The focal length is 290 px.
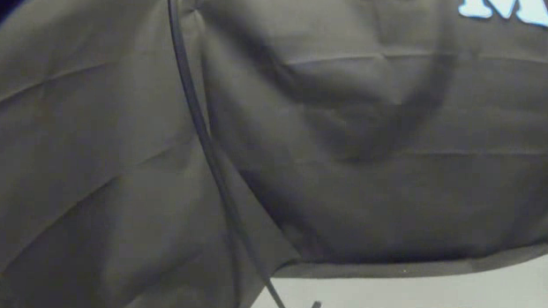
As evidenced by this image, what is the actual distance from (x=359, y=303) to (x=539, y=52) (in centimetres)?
117.2

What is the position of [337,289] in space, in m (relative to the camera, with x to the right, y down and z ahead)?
(0.217, 0.561, 0.898)

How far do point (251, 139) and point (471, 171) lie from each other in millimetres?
733

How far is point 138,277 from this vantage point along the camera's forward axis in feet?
2.338

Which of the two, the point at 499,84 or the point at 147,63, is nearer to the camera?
the point at 499,84

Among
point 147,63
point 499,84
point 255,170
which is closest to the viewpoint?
point 499,84

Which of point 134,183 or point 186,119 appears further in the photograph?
point 186,119

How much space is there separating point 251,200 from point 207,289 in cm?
40.5

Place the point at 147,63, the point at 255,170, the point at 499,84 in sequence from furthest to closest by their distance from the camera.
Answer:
the point at 255,170 → the point at 147,63 → the point at 499,84

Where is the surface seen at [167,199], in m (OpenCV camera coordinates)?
(-0.340, 0.143, 0.834)

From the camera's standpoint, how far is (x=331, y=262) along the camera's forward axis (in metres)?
1.031

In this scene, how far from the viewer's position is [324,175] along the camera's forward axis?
90.6cm

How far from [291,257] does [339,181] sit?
0.473 metres

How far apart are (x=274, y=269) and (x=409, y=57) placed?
101.2 cm

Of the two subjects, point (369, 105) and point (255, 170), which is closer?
point (369, 105)

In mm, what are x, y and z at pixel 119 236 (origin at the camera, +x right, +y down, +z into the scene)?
(-462, 229, 700)

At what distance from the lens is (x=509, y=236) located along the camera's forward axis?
71.1cm

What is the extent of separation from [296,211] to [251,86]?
0.521m

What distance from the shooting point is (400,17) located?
711 mm

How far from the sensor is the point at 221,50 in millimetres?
925

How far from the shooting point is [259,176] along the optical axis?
0.995 metres

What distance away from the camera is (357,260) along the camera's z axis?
3.222 ft

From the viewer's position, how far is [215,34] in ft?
3.016
